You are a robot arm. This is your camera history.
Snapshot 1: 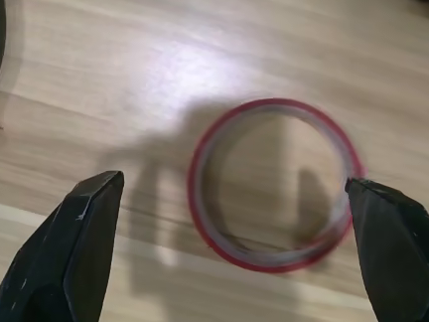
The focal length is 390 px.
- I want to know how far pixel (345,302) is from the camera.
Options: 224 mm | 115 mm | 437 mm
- 224 mm
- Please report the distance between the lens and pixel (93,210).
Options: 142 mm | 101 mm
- 101 mm
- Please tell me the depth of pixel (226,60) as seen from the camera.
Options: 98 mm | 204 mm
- 204 mm
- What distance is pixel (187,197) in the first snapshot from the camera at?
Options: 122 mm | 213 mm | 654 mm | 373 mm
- 213 mm
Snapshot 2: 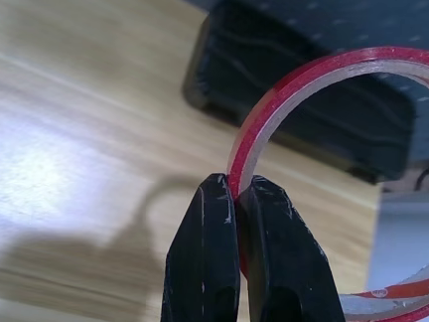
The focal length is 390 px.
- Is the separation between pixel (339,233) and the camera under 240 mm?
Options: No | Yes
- No
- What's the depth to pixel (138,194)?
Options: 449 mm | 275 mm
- 275 mm
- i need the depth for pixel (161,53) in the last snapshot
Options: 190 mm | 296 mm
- 296 mm
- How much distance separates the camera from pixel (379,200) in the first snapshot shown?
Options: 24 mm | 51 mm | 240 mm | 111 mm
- 111 mm
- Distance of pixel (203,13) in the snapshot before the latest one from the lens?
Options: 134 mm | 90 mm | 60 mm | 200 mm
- 200 mm
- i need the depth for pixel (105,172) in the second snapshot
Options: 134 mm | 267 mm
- 267 mm
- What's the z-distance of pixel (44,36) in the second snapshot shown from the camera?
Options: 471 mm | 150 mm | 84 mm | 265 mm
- 265 mm
